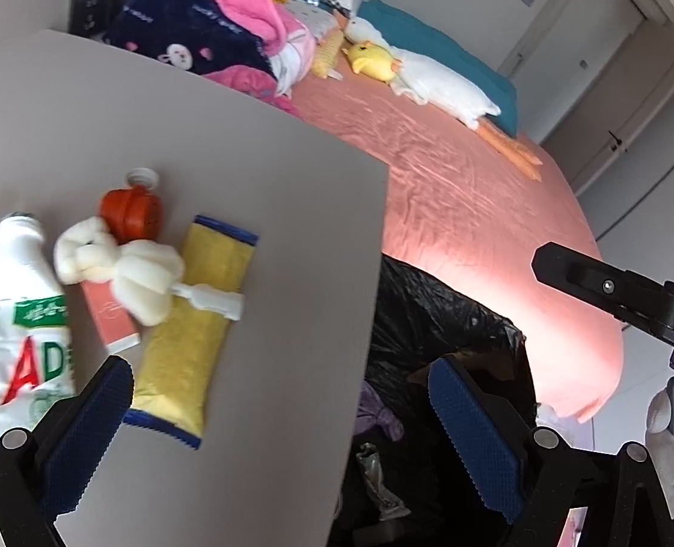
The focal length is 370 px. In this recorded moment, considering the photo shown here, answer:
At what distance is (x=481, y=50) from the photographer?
2.405 meters

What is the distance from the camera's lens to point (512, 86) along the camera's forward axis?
1.828 meters

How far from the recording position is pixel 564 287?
141 mm

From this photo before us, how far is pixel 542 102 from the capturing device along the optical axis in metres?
3.478

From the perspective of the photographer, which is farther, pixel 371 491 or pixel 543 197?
pixel 543 197

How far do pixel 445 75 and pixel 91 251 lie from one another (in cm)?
158.6

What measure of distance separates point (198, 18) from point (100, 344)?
479 mm

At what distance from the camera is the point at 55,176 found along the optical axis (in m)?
0.211

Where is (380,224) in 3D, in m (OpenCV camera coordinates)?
(0.042, -0.046, 0.350)

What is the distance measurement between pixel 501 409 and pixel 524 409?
45.4 centimetres

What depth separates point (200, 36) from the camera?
427mm

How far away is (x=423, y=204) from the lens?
0.963 meters

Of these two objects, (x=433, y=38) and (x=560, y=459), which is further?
(x=433, y=38)

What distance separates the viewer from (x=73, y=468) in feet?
0.192

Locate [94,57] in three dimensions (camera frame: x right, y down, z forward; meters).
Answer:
(-0.265, -0.249, 0.301)

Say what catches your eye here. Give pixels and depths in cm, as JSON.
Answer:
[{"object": "table", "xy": [222, 172], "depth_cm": 29.1}]

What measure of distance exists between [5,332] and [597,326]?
1545mm
